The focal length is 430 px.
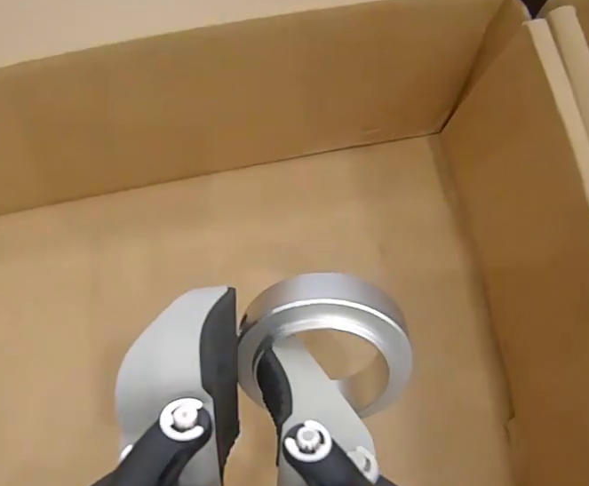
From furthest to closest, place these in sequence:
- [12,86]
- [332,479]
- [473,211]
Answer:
[473,211]
[12,86]
[332,479]

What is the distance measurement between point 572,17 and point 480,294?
0.100 metres

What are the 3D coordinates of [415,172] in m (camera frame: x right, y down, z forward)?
(0.053, -0.030, 0.204)

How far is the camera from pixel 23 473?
0.502 ft

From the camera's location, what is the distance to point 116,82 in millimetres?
149

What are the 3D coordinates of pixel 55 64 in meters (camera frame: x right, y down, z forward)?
(-0.076, -0.057, 0.139)

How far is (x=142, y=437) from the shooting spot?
0.238ft

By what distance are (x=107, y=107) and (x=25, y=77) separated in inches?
1.08

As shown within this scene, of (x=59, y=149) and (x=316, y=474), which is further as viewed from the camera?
(x=59, y=149)

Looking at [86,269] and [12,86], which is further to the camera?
[86,269]

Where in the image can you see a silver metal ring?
(327,340)

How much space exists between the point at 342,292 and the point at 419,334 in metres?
0.079

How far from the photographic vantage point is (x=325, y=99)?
7.01 inches

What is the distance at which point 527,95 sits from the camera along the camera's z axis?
6.07 inches

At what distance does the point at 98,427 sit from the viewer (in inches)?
6.36

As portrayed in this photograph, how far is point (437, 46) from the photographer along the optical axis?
170 mm

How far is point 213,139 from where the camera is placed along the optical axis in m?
0.180

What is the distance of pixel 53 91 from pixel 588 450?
0.702ft
